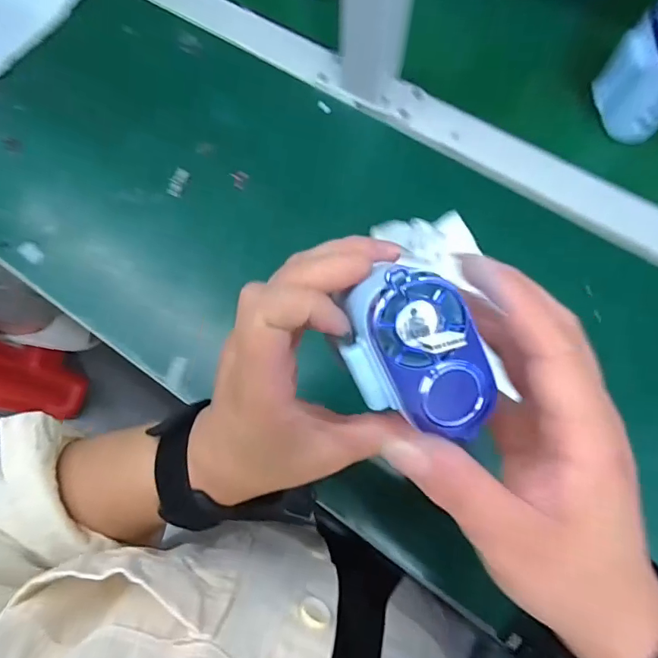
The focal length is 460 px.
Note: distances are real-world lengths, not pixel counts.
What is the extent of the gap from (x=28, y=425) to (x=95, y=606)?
11.7 centimetres

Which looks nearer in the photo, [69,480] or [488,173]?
[69,480]

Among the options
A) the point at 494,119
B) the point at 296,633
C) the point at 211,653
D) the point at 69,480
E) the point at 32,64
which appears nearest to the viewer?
the point at 211,653

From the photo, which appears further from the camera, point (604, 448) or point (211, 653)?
point (211, 653)

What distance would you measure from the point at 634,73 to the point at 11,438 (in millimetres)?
514

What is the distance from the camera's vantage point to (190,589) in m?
0.210

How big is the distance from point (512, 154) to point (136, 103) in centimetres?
37.6

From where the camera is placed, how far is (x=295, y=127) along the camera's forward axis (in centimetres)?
49.2

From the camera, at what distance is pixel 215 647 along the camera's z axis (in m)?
0.194

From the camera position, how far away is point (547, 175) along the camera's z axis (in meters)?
0.410

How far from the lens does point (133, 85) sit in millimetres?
457

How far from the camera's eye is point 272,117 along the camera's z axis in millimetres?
484

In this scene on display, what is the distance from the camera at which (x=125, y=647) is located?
0.186 m

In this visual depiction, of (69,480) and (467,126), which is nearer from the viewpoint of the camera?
(69,480)

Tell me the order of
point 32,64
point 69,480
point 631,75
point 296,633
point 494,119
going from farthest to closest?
point 494,119, point 32,64, point 631,75, point 69,480, point 296,633

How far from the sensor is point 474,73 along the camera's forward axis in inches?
27.63

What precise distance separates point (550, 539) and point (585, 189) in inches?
13.70

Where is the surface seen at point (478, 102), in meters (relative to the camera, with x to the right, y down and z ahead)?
(0.234, -0.364, 0.724)

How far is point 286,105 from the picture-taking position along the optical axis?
0.480 m

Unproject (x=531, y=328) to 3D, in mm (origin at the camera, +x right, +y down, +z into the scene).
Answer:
(74, -1, 175)

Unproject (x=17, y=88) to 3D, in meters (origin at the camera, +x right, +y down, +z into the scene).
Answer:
(-0.307, -0.238, 0.425)

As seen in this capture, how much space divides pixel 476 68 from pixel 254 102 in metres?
0.409

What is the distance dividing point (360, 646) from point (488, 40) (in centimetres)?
76.2
